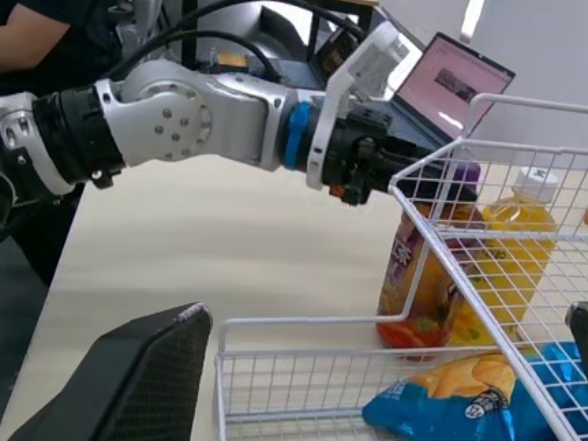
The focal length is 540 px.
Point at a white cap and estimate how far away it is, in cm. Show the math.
Location: (536, 185)
Edges: (518, 176), (556, 190)
Span in the image = √((556 − 518)² + (190 − 176)²) = 40 px
Physical span ≈ 2.9 cm
Depth = focal length × physical span / span in the image = 540 × 2.9 / 40 = 39.1 cm
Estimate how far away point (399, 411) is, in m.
0.327
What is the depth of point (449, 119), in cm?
117.3
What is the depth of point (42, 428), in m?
0.060
